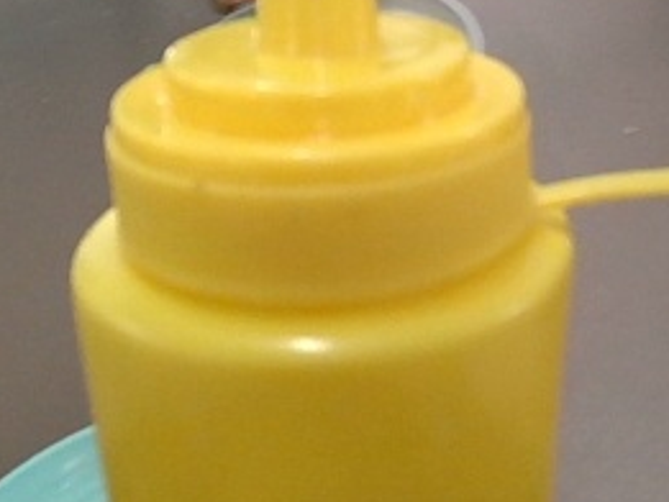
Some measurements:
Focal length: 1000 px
1. please estimate depth for pixel (513, 37)
[inches] Format: JSON
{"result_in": 22.3}
2. Pixel (401, 178) and pixel (608, 352): distance in inches? Format: JSON
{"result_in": 13.8}
3. Which object has the greater depth, pixel (608, 352) or pixel (401, 178)? Format: JSON
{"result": "pixel (608, 352)"}
4. Find the depth of pixel (121, 19). [inches] Format: JSON
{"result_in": 27.7}
5. So how far away from us is pixel (306, 288) in this picture in inches? Format: JSON
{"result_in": 2.9}
6. Camera-to-pixel (96, 247) range in inches? Format: JSON
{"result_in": 3.3}
7. please estimate depth for pixel (188, 313)
[inches] Format: JSON
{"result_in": 3.0}
8. So how far is pixel (306, 288) from pixel (188, 313) in inches? Format: JSON
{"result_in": 0.4}
